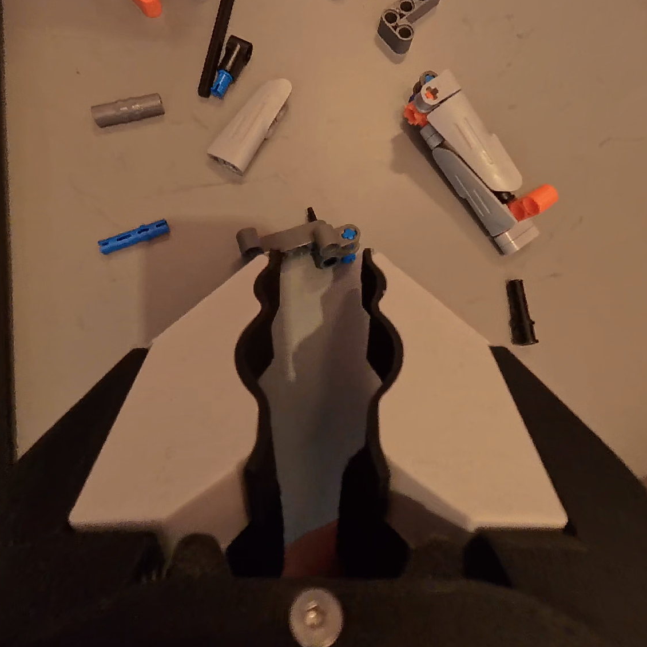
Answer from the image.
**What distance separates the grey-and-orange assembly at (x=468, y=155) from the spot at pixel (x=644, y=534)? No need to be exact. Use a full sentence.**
The distance separating the grey-and-orange assembly at (x=468, y=155) and the spot at pixel (x=644, y=534) is roughly 127 mm.

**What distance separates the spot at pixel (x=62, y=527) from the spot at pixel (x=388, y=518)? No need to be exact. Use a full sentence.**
The distance separating the spot at pixel (x=62, y=527) and the spot at pixel (x=388, y=518) is roughly 48 mm.

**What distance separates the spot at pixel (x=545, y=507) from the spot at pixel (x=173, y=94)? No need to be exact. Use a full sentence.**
The distance separating the spot at pixel (x=545, y=507) and the spot at pixel (x=173, y=94) is roughly 176 mm.

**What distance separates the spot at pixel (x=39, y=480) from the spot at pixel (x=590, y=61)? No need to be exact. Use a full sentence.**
The distance separating the spot at pixel (x=39, y=480) and the spot at pixel (x=590, y=61) is roughly 231 mm.

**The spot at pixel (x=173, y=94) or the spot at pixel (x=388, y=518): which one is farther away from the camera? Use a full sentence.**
When the spot at pixel (x=173, y=94) and the spot at pixel (x=388, y=518) are compared by camera distance, the farther is the spot at pixel (x=173, y=94).

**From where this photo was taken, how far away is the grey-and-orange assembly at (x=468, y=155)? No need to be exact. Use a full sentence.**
From the lens, the grey-and-orange assembly at (x=468, y=155) is about 156 mm away.

